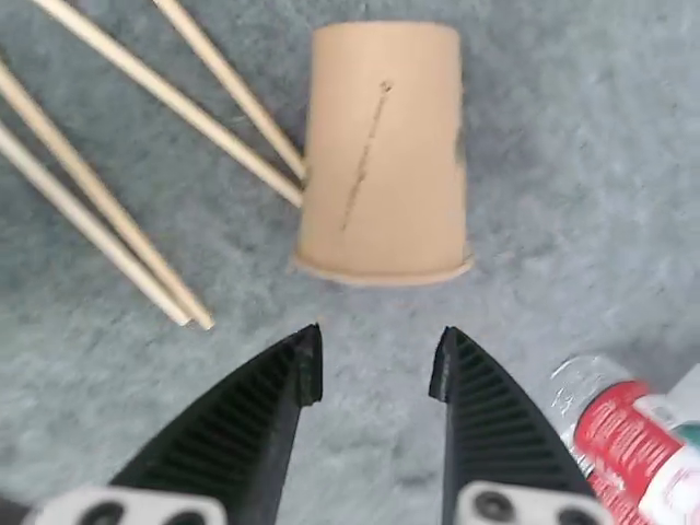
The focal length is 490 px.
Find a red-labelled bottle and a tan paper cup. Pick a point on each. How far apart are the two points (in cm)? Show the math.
Red-labelled bottle: at (623, 439), depth: about 29.4 cm
Tan paper cup: at (383, 153), depth: about 16.8 cm
Difference in the image plane: about 20.6 cm
Depth difference = 29.4 - 16.8 = 12.6 cm
Straight-line distance = sqrt(difference in the image plane^2 + depth difference^2) = sqrt(20.6^2 + 12.6^2) = 24.1 cm
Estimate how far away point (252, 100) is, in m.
0.20
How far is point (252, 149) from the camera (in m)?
0.21
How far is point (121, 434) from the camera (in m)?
0.24
